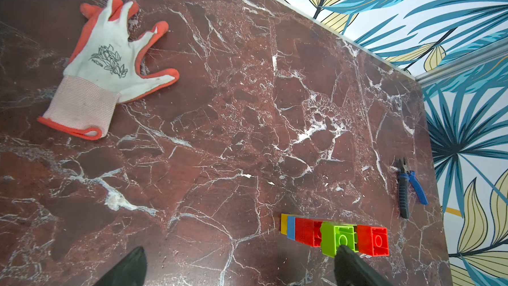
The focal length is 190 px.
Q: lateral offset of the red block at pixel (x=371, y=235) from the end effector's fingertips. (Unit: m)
0.163 m to the right
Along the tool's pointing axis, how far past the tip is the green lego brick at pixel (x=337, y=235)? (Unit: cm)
About 9.9 cm
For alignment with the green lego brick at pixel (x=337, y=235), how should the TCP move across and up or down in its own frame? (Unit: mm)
117 mm to the right, 108 mm down
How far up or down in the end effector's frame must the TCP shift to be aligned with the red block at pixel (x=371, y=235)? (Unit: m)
0.114 m down
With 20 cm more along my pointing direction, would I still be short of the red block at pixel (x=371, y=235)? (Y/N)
N
